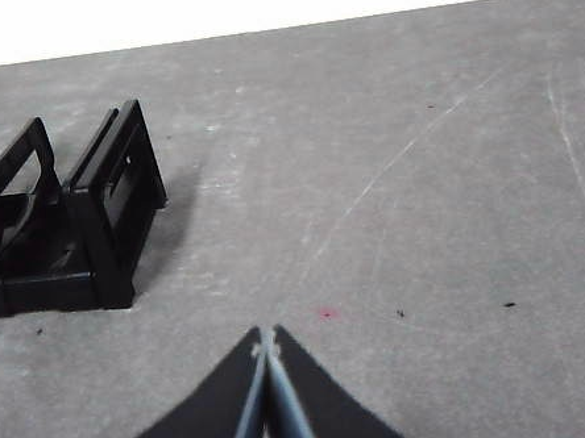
Between the spot at 490,41 and the spot at 34,401, which is nearer the lens? Answer: The spot at 34,401.
Between the spot at 494,197 and the spot at 440,28, which is nearer the lens? Answer: The spot at 494,197.
Between the spot at 571,433 and the spot at 410,1, which is nearer the lens? Answer: The spot at 571,433.
What depth does the camera see the spot at 282,37 at? Answer: 71.7 centimeters.
Report the point-to-point distance between the spot at 34,401 and the spot at 282,37. Answer: 54.3 centimeters.
